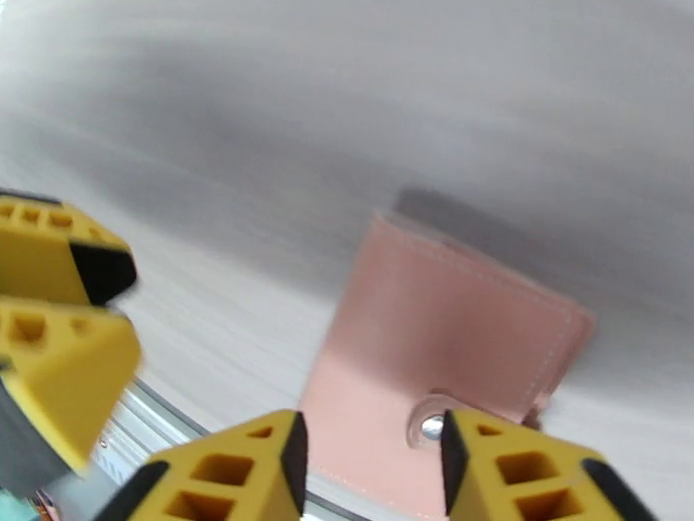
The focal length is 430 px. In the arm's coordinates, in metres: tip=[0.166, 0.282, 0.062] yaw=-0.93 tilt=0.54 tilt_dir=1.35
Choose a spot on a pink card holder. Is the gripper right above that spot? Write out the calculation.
Pink card holder: pixel (438, 327)
Spot straight below the gripper: (441, 359)
Offset right in the image: about -0.001 m
Offset up in the image: about 0.011 m
Image right, in the arm's axes = (cos(yaw), sin(yaw)) = (cos(-0.93), sin(-0.93)) = (0.598, -0.802)
Image up, in the arm's axes = (-sin(yaw), cos(yaw)) = (0.802, 0.598)
Move = offset right * image right + offset up * image up = -0.001 * (0.598, -0.802) + 0.011 * (0.802, 0.598) = (0.008, 0.007) m
Target = tip + move = (0.166, 0.282) + (0.008, 0.007) = (0.174, 0.289) m
Length of the move = sqrt(0.008^2 + 0.007^2) = 0.011 m
Lined up (within 0.02 m)? 0.011 < 0.02, so yes
